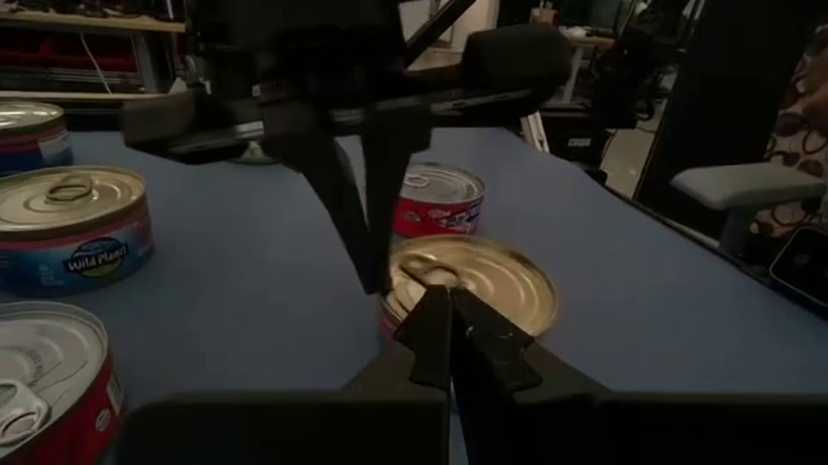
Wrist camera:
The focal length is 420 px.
Input: Measure the sideways offset of the tin at column 75, row 226 from the jaws. Answer in a sentence.
Output: The lateral shift required before the jaws line up with the tin at column 75, row 226 is 18.5 cm left.
Input: In gripper-forward terms, how far away is the tin at column 75, row 226 from the tips? Answer in a sentence.
Output: Along the tool axis, the tin at column 75, row 226 sits beyond the tool tip by 10.4 cm.
